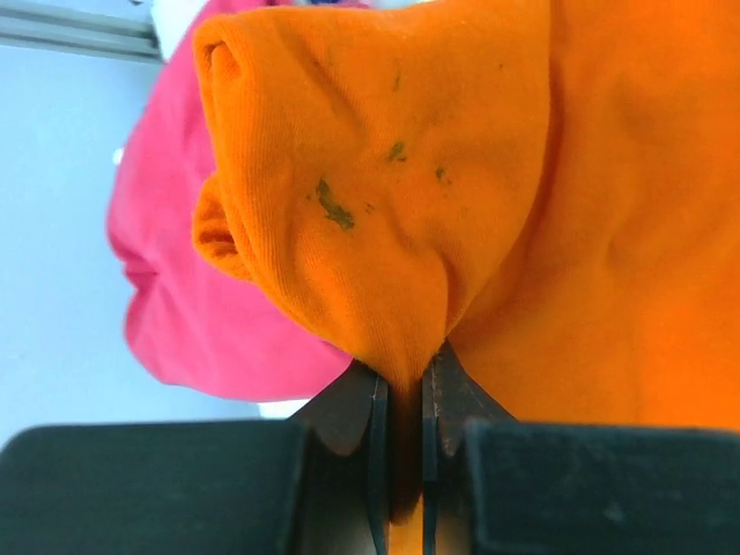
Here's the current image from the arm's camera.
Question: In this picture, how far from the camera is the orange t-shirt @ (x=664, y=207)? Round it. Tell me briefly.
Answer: I'd say 13 cm.

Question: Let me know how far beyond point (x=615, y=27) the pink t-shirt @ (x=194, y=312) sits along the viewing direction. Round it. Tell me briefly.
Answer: 17 cm more distance.

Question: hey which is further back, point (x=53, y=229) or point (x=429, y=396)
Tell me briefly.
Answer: That would be point (x=53, y=229).

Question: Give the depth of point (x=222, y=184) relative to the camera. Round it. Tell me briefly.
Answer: Approximately 11 cm.

